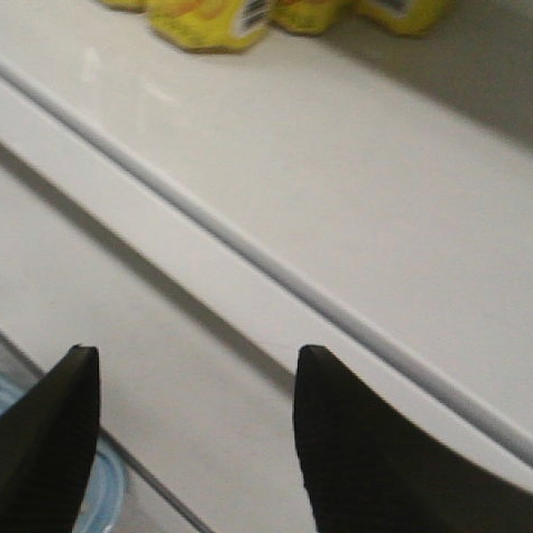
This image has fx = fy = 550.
How far is the yellow label at pixel (197, 24) displaced vertically from the end effector's aim, in the end effector frame in mm? Use signs: + is up.
Answer: +77
How far ahead along the tool axis is the yellow label at pixel (197, 24) from the TCP in mm?
Answer: 215
